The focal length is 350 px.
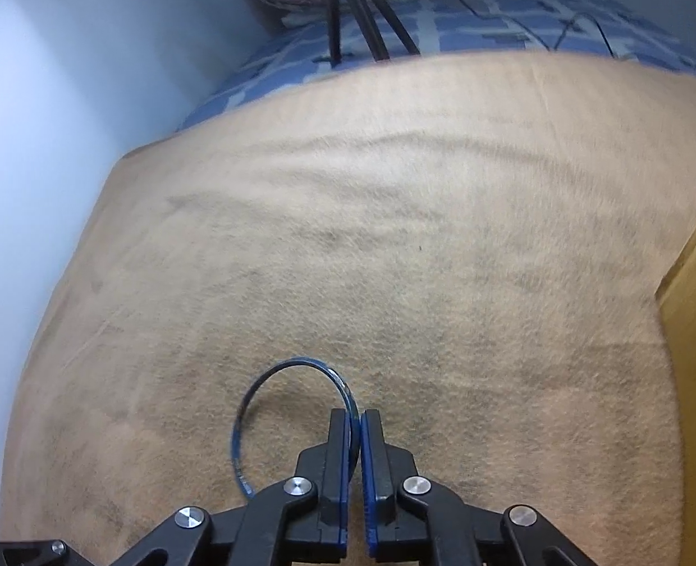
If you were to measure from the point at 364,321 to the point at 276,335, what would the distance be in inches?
1.81

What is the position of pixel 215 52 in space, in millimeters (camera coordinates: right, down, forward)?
(-293, -533, 614)

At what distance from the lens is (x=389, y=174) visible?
21.1 cm

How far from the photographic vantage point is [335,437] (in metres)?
0.098

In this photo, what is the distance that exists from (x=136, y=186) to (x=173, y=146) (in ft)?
0.247

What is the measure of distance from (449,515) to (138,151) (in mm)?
568

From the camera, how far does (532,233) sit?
0.503 ft

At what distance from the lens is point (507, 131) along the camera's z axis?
0.665 feet

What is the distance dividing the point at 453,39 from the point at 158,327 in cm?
49.0

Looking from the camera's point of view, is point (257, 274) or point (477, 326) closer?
point (477, 326)

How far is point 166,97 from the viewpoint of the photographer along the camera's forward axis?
0.516m

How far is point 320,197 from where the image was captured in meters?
0.221

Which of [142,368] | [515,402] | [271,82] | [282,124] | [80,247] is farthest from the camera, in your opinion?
[271,82]

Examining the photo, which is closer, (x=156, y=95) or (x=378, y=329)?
(x=378, y=329)

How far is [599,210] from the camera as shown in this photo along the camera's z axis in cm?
14.7

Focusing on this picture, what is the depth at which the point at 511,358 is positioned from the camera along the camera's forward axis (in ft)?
0.410

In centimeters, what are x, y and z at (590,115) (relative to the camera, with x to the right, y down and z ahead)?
(17.8, -13.3, 19.0)

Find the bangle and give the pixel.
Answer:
(256, 392)
